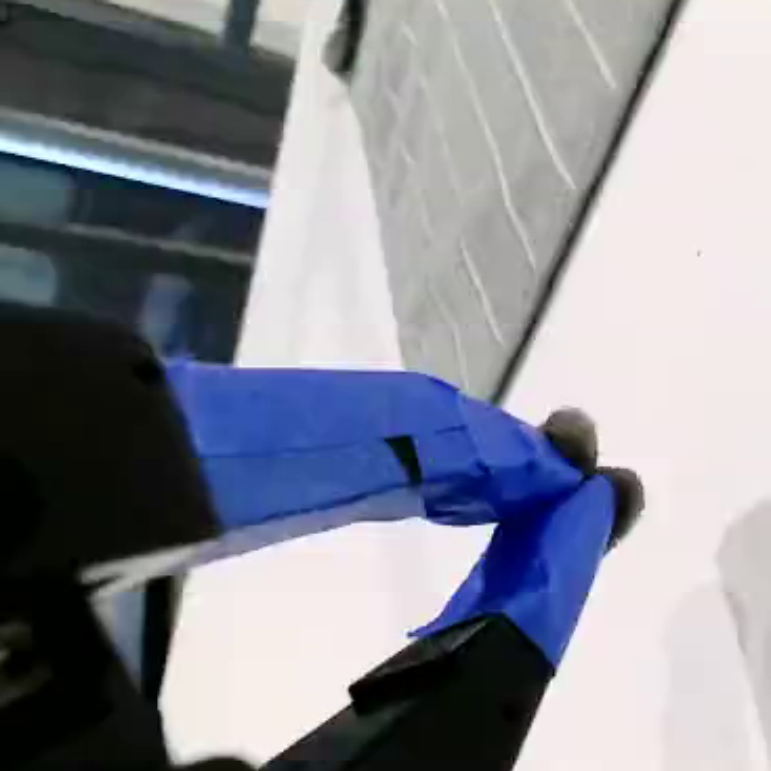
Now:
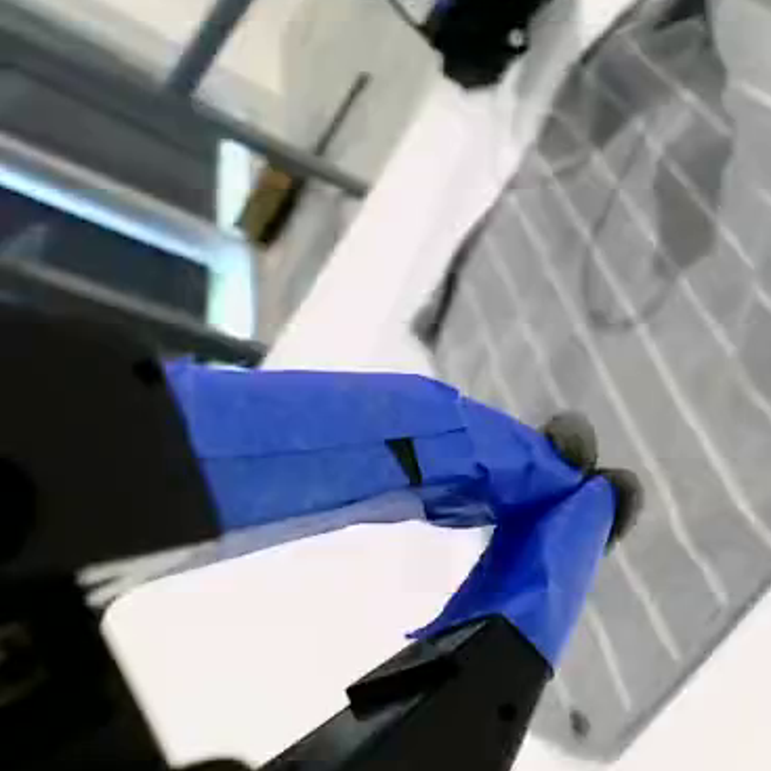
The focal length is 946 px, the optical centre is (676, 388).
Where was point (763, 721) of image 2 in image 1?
[602, 341]
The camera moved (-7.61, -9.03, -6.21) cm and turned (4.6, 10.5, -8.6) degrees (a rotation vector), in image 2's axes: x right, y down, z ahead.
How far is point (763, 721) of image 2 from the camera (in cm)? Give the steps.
Same point in image 1: (602, 341)
Lens distortion: small
Without the rotation = (602, 341) rotated by (-4.6, -10.5, 8.6) degrees = (426, 392)
Disparity in x = 426 - 763 = -337 px
Pixels from centre = 426 - 676 = -250 px
Depth = (focal length × move right - pixels from centre × move ahead) / disparity = (946 × (-7.61) - (-250) × (-6.21)) / (-337) = (-7199.06 - 1552.5) / (-337) = -8751.56 / (-337) = 26.0 cm
